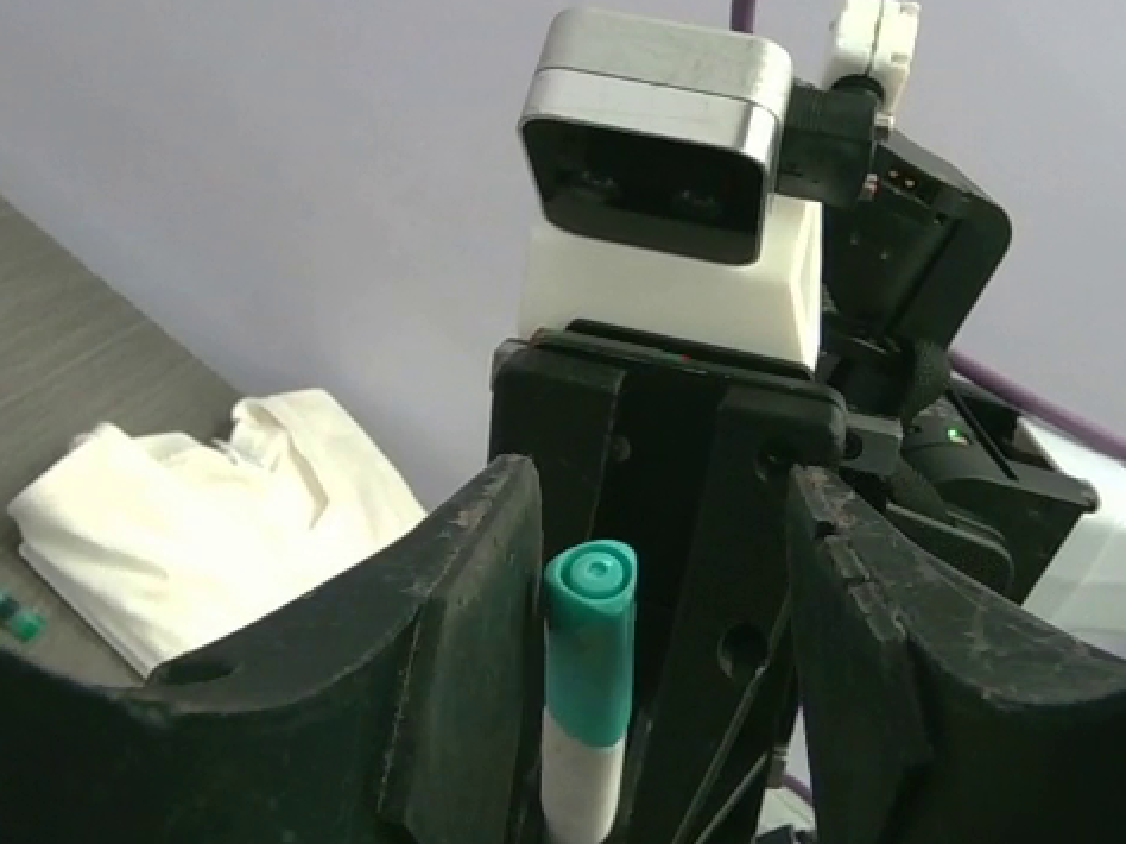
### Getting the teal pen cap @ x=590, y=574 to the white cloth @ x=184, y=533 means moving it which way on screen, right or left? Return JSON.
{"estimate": "left"}

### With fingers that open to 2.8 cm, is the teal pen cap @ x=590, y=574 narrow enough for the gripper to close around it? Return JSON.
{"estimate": true}

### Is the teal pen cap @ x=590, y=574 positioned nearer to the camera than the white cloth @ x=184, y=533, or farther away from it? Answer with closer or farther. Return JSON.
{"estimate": "closer"}

